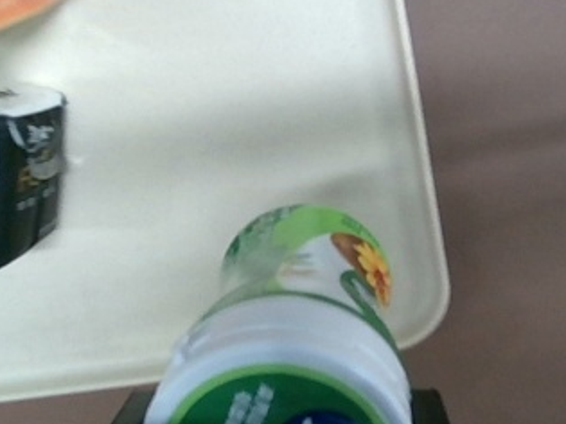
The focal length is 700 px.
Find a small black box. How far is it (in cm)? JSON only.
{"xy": [8, 132], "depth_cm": 28.9}
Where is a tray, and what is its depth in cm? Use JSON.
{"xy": [236, 78], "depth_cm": 32.7}
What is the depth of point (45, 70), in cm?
33.2
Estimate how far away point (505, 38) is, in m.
0.315
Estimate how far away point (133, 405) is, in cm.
13.9
